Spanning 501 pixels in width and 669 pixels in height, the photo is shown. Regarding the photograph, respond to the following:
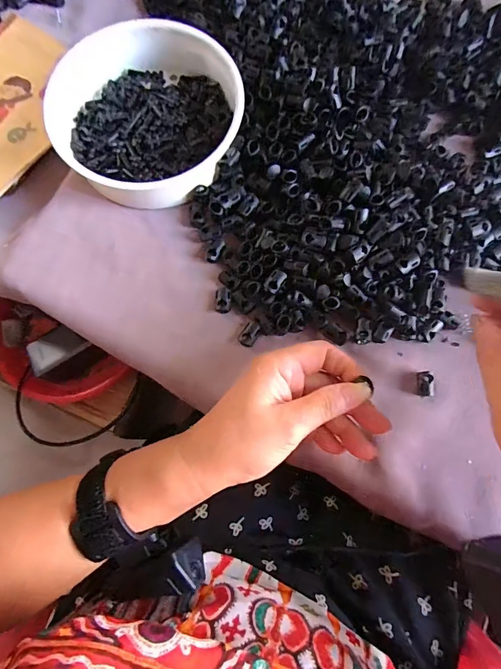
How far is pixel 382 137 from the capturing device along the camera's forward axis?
340mm

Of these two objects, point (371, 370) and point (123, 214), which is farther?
point (123, 214)

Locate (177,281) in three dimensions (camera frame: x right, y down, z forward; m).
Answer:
(-0.062, -0.045, 0.332)

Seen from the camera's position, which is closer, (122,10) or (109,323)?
(109,323)

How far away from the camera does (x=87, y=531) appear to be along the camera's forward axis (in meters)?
0.234

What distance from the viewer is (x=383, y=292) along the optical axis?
319mm

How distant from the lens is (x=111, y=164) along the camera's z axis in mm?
342

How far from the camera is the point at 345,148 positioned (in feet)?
1.102

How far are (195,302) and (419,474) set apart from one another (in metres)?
0.227

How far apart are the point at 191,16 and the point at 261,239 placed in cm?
24.0

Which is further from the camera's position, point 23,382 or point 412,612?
point 23,382

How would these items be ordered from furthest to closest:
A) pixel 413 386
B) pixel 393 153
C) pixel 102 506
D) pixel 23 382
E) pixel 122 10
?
1. pixel 23 382
2. pixel 122 10
3. pixel 393 153
4. pixel 413 386
5. pixel 102 506

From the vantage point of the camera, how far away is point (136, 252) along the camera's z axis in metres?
0.338

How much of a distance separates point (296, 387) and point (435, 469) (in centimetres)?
14.1

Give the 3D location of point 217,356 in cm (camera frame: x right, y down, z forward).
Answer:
(-2.8, 1.9, 32.2)

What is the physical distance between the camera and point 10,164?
36.4 centimetres

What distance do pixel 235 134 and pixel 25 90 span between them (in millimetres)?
234

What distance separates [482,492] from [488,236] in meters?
0.210

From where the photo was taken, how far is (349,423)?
270 millimetres

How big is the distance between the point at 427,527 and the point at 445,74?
15.48 inches

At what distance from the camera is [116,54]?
1.189 ft

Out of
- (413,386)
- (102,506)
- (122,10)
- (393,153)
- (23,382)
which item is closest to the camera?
(102,506)

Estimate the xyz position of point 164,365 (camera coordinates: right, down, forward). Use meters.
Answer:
(-0.072, 0.026, 0.320)
